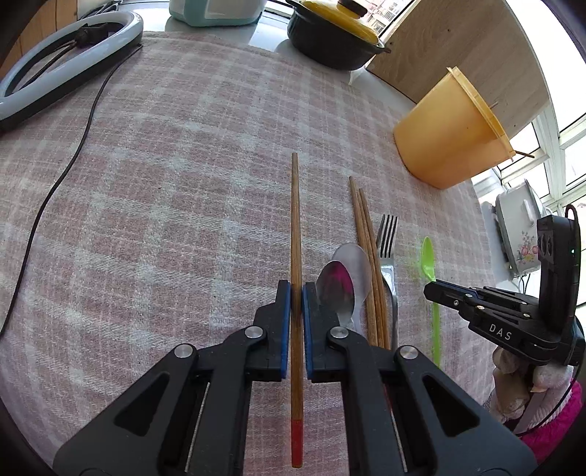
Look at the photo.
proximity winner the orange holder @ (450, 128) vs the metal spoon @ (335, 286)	the metal spoon
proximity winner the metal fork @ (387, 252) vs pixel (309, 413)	pixel (309, 413)
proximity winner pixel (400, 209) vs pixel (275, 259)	pixel (275, 259)
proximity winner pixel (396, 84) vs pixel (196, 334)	pixel (196, 334)
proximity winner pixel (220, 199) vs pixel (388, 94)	pixel (220, 199)
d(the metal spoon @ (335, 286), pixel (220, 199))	0.097 metres
